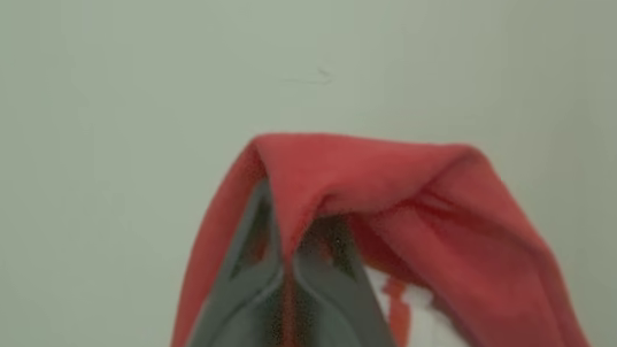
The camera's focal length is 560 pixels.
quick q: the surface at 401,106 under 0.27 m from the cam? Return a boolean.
False
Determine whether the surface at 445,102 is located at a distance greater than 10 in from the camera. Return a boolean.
True
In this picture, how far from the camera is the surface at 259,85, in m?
The surface at 259,85 has a depth from the camera of 0.511 m.
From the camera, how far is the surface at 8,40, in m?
Looking through the camera, the surface at 8,40 is about 0.384 m away.
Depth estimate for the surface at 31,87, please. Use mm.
Looking through the camera, the surface at 31,87 is about 400 mm away.
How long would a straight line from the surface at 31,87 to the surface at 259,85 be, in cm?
Measured point to point, the surface at 31,87 and the surface at 259,85 are 19.5 cm apart.
